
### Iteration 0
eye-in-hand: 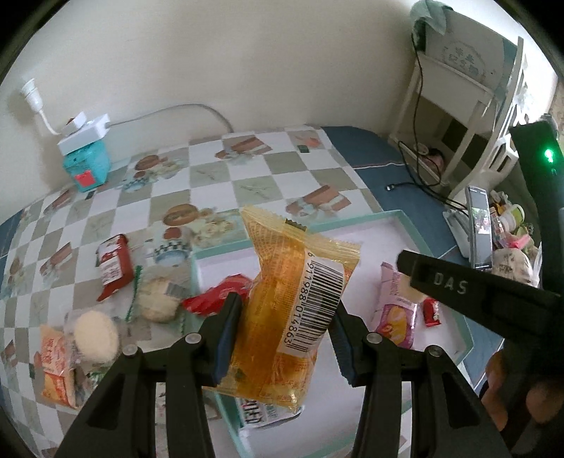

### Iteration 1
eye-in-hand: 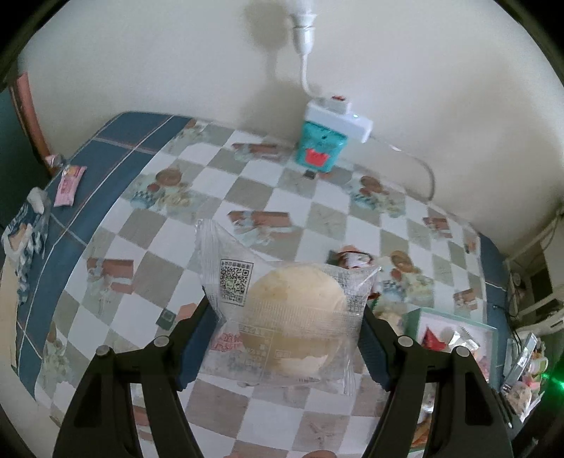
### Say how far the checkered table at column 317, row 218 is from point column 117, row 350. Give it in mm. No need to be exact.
352

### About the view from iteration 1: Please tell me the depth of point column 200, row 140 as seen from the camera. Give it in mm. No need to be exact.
392

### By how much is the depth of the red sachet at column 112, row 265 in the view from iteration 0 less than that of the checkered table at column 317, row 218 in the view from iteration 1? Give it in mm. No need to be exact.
145

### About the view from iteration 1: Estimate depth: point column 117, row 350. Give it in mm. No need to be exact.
189

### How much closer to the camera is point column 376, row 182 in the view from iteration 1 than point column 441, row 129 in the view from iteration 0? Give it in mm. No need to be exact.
146

